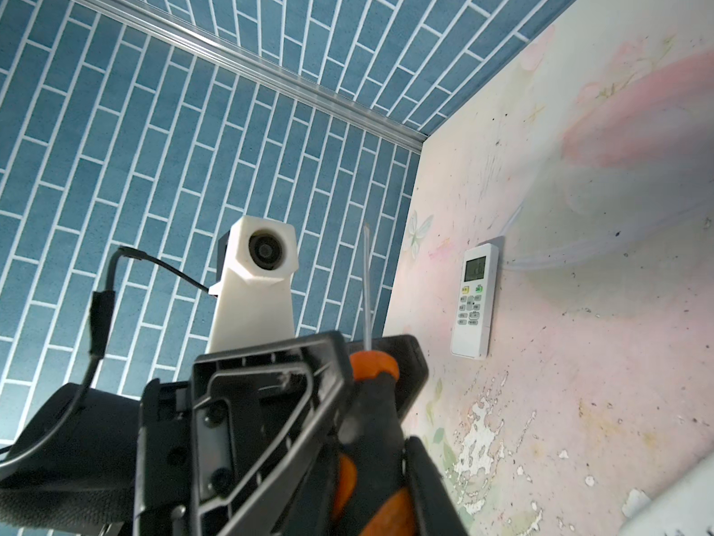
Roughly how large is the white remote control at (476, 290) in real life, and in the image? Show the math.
Actual size ≈ 13.1 cm
Opposite edges: (467, 357), (483, 244)
Size in pixels = √((483 - 467)² + (357 - 244)²) = 114 px
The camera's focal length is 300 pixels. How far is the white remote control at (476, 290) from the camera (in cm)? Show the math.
Distance = focal length × actual size / size in pixels = 300 × 13.1 / 114 = 34.5 cm
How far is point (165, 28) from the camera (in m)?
0.582
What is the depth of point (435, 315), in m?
0.476
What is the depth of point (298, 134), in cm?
66.9
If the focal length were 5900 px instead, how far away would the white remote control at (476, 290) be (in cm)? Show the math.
Distance = focal length × actual size / size in pixels = 5900 × 13.1 / 114 = 678.0 cm
